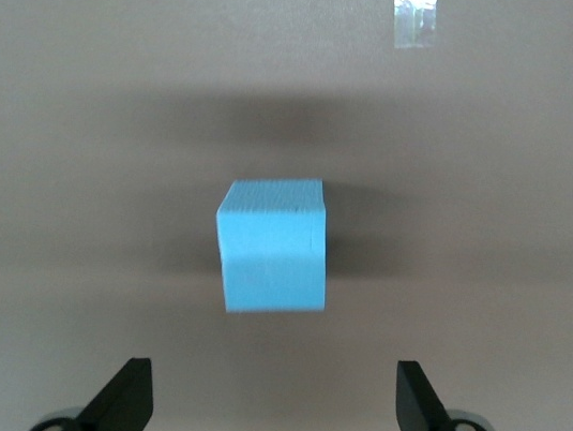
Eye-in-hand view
The photo places the spot at pixel 187,419 at a depth of 15 inches.
From the camera, the spot at pixel 279,429 is more distant than the spot at pixel 500,281 by 3 inches.
The z-distance from the camera to the spot at pixel 192,235 is 12 inches.
Relative to the camera, the spot at pixel 340,309 sits at a depth of 13 inches.
